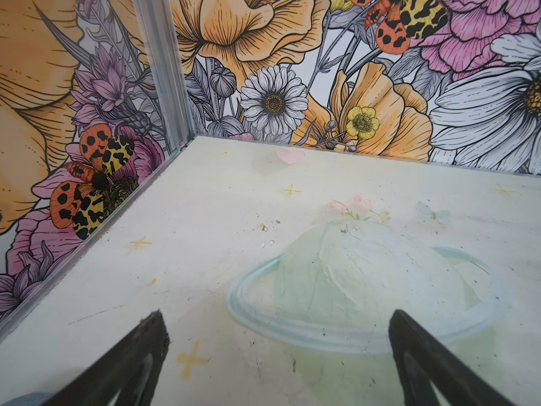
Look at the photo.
* **distance from camera to the spot at [205, 80]:** 43 centimeters.
* **the spot at [238, 210] distance from the spot at [205, 80]:** 27 centimeters.
* **distance the spot at [429, 249] to the spot at [55, 386]:** 35 centimeters.
* **the spot at [387, 153] range from camera:** 44 centimeters.
* **more remote of the spot at [488, 338] and the spot at [238, 210]:** The spot at [238, 210].
* **greater camera distance (the spot at [429, 249], the spot at [55, 386]):** The spot at [429, 249].
